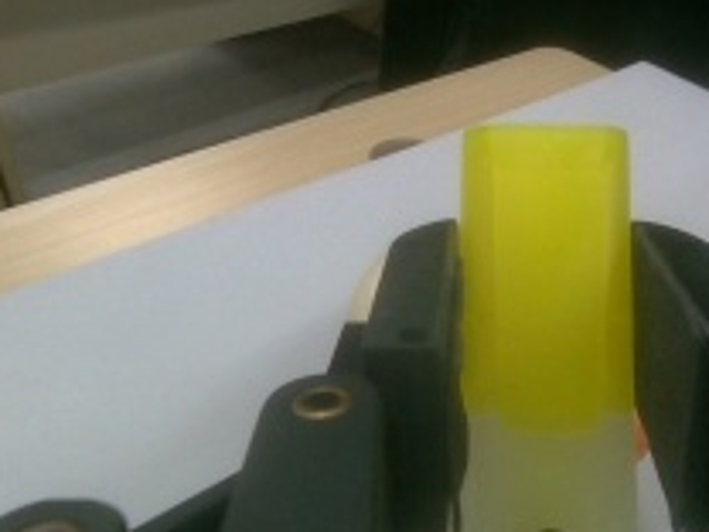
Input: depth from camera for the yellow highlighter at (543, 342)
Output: 0.091 m
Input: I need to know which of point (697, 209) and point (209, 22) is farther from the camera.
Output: point (209, 22)
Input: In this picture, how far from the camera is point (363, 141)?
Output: 0.535 m
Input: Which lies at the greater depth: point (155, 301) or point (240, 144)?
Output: point (240, 144)
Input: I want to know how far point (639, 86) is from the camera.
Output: 0.562 m
